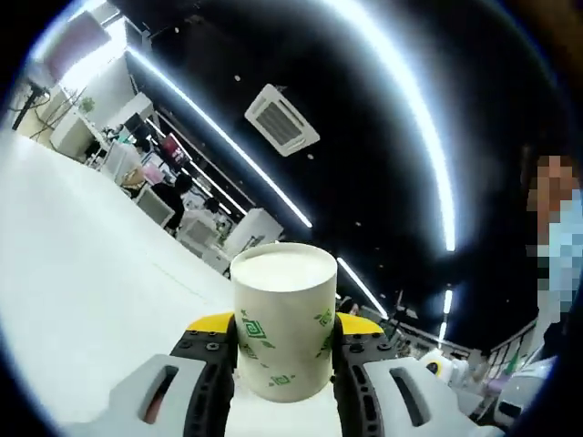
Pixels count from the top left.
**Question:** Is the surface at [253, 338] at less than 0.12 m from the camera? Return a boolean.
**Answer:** True

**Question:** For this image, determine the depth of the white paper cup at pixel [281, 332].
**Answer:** 0.08 m

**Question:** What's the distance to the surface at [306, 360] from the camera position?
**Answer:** 0.08 m

